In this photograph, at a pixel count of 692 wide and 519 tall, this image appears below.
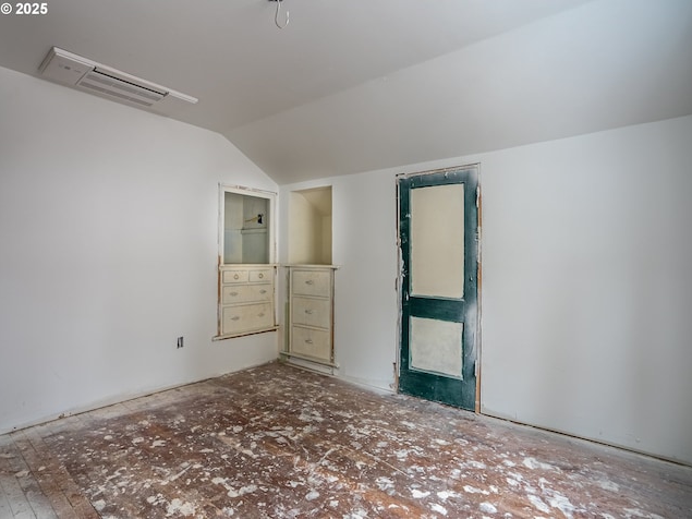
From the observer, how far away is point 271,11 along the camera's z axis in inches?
77.0

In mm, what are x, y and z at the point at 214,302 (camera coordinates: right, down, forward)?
(-1412, 461, 3848)

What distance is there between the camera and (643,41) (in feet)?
6.34

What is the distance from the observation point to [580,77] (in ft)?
7.25

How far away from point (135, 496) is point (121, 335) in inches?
65.0

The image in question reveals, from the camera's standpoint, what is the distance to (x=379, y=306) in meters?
3.58

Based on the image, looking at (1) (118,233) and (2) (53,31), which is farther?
(1) (118,233)

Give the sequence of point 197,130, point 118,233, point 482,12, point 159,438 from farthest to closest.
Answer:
point 197,130 > point 118,233 > point 159,438 > point 482,12

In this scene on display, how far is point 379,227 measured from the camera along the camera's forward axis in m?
3.57

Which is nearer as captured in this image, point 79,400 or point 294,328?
point 79,400

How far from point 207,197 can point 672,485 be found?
4.21 meters

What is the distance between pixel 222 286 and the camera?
3920 mm

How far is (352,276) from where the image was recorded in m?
3.79

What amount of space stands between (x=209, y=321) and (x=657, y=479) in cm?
372

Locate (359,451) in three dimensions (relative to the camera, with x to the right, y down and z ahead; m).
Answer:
(0.08, 1.24, 2.31)

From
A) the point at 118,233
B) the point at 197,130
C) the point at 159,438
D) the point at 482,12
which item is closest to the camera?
the point at 482,12

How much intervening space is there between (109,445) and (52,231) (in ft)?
5.43

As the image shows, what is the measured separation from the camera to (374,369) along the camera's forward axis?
3597mm

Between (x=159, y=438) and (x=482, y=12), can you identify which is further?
(x=159, y=438)

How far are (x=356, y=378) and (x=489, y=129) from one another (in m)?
2.63

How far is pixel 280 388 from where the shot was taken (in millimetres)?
3497

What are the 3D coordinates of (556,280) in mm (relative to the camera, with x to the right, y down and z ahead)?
(1545, 156, 2634)

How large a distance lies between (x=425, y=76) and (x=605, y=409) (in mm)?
2597
